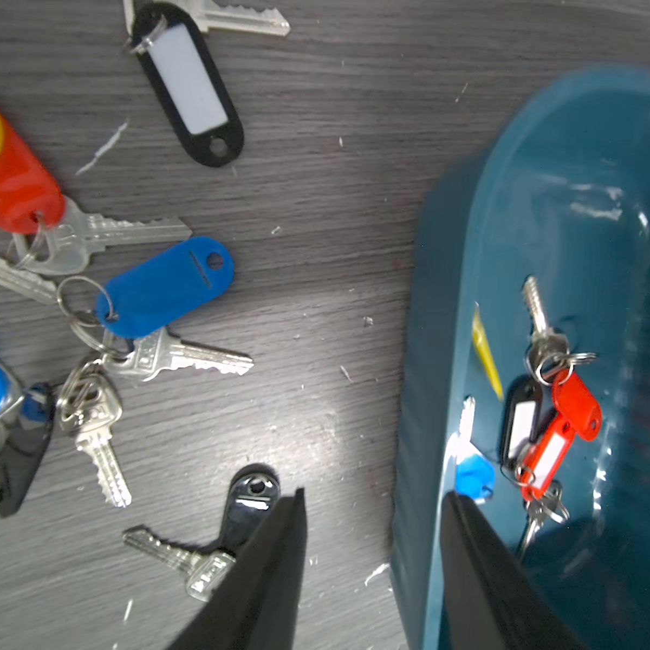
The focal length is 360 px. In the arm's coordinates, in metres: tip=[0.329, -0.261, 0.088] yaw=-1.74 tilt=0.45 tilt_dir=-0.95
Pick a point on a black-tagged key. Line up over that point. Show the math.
Black-tagged key: at (168, 44)
Spot straight below the gripper: (313, 409)
Offset right in the image ≈ -0.047 m
Offset up in the image ≈ 0.130 m
Image right, in the arm's axes = (cos(yaw), sin(yaw)) = (cos(-1.74), sin(-1.74)) = (-0.168, -0.986)
Image up, in the arm's axes = (-sin(yaw), cos(yaw)) = (0.986, -0.168)
Move = offset right · image right + offset up · image up = -0.047 · (-0.168, -0.986) + 0.130 · (0.986, -0.168) = (0.136, 0.025) m
Target = tip + move = (0.329, -0.261) + (0.136, 0.025) = (0.465, -0.236) m
Length of the move = √(0.136² + 0.025²) = 0.138 m
Already lined up (within 0.02 m)? 0.138 ≥ 0.02, so no
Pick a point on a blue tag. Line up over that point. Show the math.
Blue tag: at (175, 283)
Spot straight below the gripper: (313, 409)
Offset right in the image ≈ -0.051 m
Offset up in the image ≈ 0.055 m
Image right, in the arm's axes = (cos(yaw), sin(yaw)) = (cos(-1.74), sin(-1.74)) = (-0.168, -0.986)
Image up, in the arm's axes = (-sin(yaw), cos(yaw)) = (0.986, -0.168)
Move = offset right · image right + offset up · image up = -0.051 · (-0.168, -0.986) + 0.055 · (0.986, -0.168) = (0.063, 0.041) m
Target = tip + move = (0.329, -0.261) + (0.063, 0.041) = (0.392, -0.220) m
Length of the move = √(0.063² + 0.041²) = 0.075 m
Already lined up (within 0.02 m)? 0.075 ≥ 0.02, so no
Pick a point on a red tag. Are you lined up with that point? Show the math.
Red tag: at (16, 193)
Spot straight below the gripper: (313, 409)
Offset right in the image ≈ -0.093 m
Offset up in the image ≈ 0.082 m
Image right, in the arm's axes = (cos(yaw), sin(yaw)) = (cos(-1.74), sin(-1.74)) = (-0.168, -0.986)
Image up, in the arm's axes = (-sin(yaw), cos(yaw)) = (0.986, -0.168)
Move = offset right · image right + offset up · image up = -0.093 · (-0.168, -0.986) + 0.082 · (0.986, -0.168) = (0.096, 0.078) m
Target = tip + move = (0.329, -0.261) + (0.096, 0.078) = (0.425, -0.183) m
Length of the move = √(0.096² + 0.078²) = 0.124 m
Lined up (within 0.02 m)? 0.124 ≥ 0.02, so no
